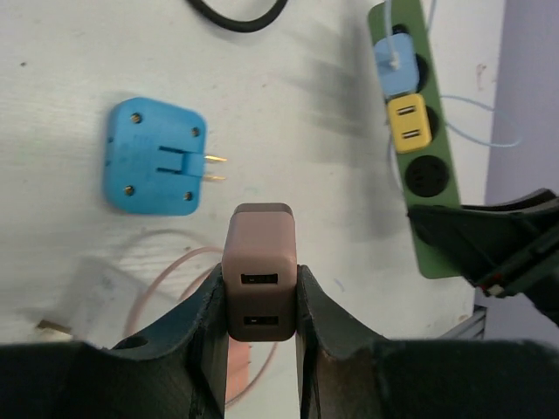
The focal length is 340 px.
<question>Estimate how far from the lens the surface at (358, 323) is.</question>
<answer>Approximately 3 in.</answer>
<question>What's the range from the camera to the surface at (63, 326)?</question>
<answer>Approximately 7 in.</answer>
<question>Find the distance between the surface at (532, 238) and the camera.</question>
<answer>Approximately 10 in.</answer>
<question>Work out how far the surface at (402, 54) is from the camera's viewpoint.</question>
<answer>Approximately 10 in.</answer>
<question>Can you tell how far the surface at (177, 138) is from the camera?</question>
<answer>Approximately 8 in.</answer>
